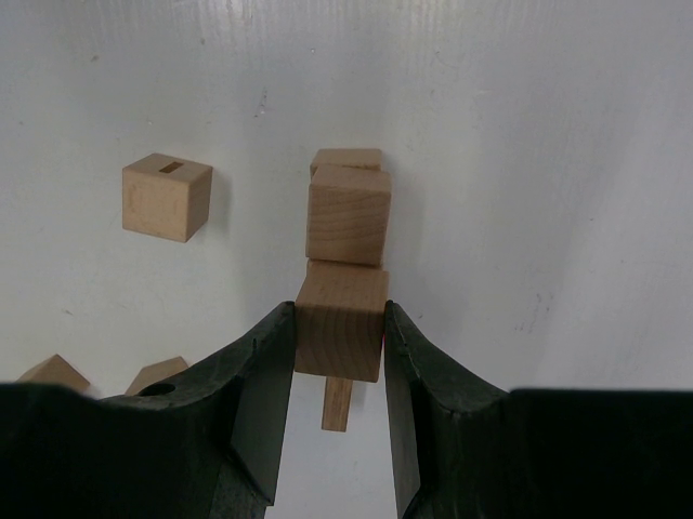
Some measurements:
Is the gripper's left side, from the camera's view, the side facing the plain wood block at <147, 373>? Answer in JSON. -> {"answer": "yes"}
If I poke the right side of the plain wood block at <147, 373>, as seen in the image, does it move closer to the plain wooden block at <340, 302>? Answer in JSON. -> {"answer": "no"}
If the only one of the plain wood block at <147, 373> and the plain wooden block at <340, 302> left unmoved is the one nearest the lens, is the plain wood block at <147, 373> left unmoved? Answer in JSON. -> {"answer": "no"}
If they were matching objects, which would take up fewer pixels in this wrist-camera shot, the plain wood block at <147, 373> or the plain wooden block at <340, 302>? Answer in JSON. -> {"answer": "the plain wood block"}
